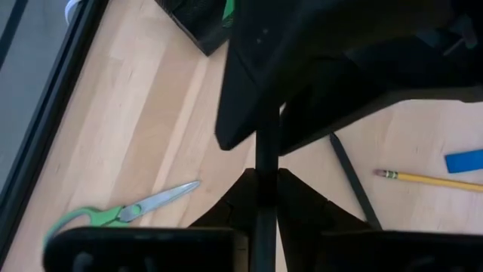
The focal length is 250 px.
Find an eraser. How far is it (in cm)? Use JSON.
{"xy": [463, 162], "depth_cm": 25.6}
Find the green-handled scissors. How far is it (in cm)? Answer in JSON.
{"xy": [115, 217], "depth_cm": 28.1}
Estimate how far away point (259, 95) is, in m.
0.071
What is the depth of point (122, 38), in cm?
31.3
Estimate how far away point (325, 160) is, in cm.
27.2
